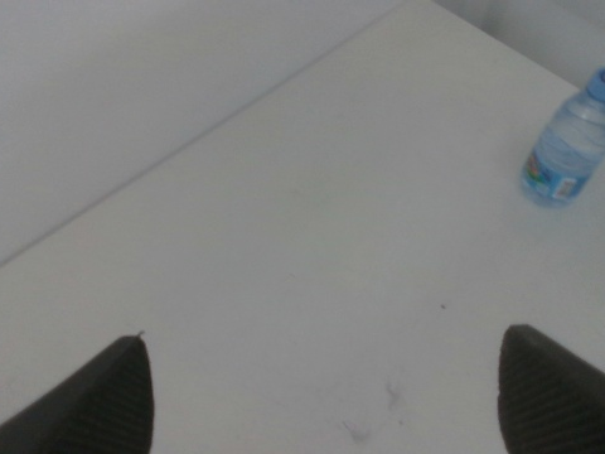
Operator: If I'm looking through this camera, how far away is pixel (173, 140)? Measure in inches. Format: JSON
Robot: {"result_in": 26.3}
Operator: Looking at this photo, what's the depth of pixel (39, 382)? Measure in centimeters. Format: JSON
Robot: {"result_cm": 54.0}
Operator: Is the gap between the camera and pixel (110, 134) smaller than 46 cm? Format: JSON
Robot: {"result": false}
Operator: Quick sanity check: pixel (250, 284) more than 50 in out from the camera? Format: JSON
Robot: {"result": false}
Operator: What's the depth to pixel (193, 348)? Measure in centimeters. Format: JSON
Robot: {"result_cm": 55.6}
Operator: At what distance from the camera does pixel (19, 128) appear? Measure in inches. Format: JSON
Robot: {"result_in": 20.1}
